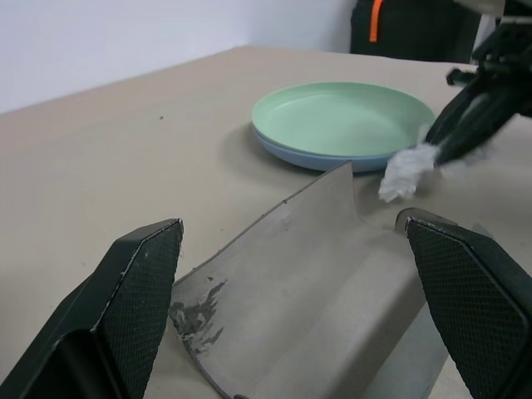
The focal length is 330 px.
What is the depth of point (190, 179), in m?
0.316
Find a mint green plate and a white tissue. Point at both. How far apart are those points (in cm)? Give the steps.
Mint green plate: at (352, 120), depth ≈ 38.6 cm
White tissue: at (409, 164), depth ≈ 23.8 cm
Gap across the image ≈ 6.8 cm
Depth gap = 38.6 - 23.8 = 14.8 cm
Total distance = √(gap across the image² + depth gap²) = √(6.8² + 14.8²) = 16.3 cm
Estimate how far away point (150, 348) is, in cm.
7.6
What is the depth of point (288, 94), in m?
0.410
